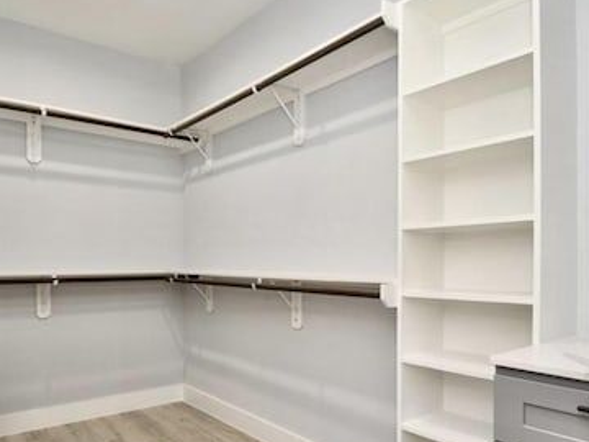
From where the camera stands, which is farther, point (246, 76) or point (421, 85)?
point (246, 76)

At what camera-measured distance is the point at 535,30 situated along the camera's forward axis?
5.06ft

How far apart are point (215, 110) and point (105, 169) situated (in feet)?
3.48

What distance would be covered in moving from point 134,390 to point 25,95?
2.11 meters

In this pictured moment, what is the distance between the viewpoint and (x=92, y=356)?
3179mm

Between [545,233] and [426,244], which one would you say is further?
[426,244]

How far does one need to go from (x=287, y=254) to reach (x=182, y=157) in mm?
1422

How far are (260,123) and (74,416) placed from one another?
226cm

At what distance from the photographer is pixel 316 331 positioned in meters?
2.56

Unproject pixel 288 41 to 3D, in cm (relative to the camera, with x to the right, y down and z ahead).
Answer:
(-4, -99, 280)

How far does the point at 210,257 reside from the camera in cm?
337

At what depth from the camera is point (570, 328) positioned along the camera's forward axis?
5.26 ft

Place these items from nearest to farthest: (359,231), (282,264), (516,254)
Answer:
(516,254) < (359,231) < (282,264)

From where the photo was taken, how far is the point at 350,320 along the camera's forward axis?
2.38 meters

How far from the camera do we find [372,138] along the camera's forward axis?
2319 mm

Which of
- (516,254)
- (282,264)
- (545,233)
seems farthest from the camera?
(282,264)

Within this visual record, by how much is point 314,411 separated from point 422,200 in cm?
131

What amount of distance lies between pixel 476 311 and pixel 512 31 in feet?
3.31

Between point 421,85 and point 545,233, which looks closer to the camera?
point 545,233

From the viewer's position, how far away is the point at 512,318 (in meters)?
1.76

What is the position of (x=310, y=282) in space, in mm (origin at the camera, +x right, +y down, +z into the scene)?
(70, 305, 2381)

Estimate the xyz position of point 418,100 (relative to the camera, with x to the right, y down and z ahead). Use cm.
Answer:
(46, -45, 190)

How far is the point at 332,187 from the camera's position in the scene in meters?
2.50
